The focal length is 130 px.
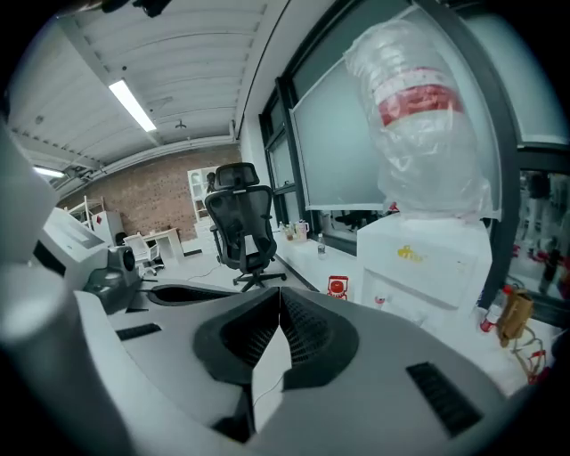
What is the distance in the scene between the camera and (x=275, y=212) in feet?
8.02

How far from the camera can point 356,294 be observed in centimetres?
36.5

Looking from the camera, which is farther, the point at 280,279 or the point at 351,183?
the point at 280,279

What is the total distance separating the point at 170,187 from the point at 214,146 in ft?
4.58

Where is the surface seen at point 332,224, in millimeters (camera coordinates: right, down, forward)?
(522, 11, 1413)

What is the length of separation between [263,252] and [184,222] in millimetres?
2676

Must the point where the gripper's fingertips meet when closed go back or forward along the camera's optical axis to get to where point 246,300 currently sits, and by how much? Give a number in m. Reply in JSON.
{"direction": "back", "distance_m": 0.028}

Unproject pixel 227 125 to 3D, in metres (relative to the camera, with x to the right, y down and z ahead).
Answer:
(-1.300, -2.262, 2.548)

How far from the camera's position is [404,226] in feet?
0.76

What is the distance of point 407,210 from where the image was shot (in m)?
0.24

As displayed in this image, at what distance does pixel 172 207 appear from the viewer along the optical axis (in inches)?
100.89

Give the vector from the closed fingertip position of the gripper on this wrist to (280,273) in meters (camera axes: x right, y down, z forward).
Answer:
(-0.033, 0.525, 1.397)

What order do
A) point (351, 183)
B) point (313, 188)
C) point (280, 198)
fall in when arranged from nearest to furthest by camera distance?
1. point (351, 183)
2. point (313, 188)
3. point (280, 198)

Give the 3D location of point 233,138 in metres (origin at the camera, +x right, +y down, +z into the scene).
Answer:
(-1.166, -1.970, 2.702)

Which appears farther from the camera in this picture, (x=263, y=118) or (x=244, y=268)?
(x=263, y=118)

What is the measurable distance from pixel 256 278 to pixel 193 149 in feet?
10.48

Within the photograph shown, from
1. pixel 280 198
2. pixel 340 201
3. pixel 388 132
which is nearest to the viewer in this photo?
pixel 388 132

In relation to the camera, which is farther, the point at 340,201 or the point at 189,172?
the point at 189,172

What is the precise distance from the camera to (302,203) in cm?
159.9

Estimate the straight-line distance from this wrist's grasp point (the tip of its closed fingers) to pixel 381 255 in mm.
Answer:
281

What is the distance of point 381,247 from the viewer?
0.27 meters

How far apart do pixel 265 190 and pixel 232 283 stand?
123.6 centimetres

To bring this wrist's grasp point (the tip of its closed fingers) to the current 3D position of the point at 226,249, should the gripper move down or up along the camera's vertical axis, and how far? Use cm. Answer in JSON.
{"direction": "down", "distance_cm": 16.2}

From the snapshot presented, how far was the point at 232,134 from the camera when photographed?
2586mm

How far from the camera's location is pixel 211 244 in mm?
2499

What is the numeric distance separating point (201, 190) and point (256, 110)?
196.9cm
